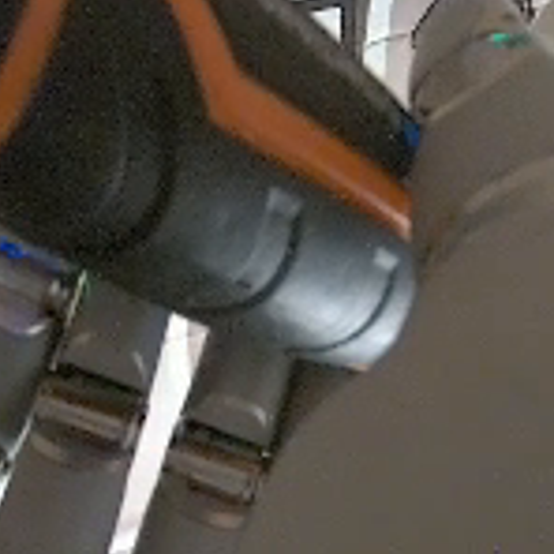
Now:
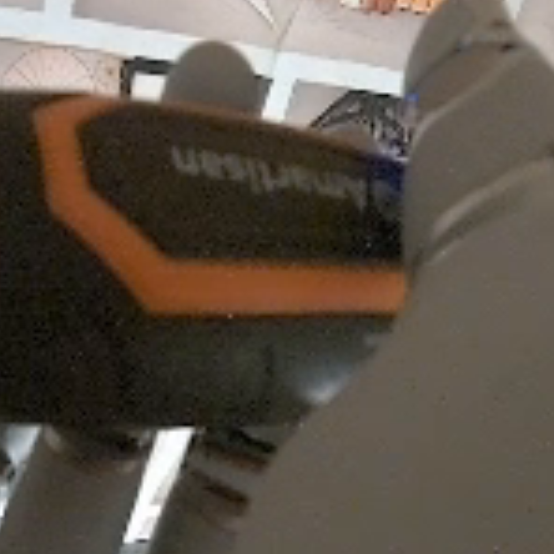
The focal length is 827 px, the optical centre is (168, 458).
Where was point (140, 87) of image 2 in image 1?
hidden
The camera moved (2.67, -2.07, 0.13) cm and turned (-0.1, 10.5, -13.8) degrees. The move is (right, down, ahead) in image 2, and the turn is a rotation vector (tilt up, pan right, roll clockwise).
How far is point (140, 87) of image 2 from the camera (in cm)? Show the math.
Same point in image 1: hidden, so can't triangulate
Depth by eye ≈ 55.5 cm
